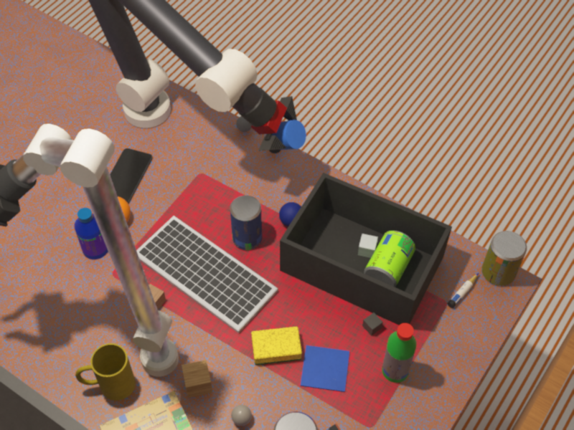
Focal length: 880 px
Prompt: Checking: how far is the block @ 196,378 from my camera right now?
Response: Roughly 5.6 feet.

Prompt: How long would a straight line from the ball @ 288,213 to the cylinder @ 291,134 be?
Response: 0.6 feet or so.

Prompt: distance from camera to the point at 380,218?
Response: It's roughly 6.3 feet from the lens.

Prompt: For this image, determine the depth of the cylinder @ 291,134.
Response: It's roughly 6.1 feet from the lens.

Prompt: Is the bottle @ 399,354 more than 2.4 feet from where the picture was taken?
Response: Yes.

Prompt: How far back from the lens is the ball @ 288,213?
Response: I'd say 6.3 feet.

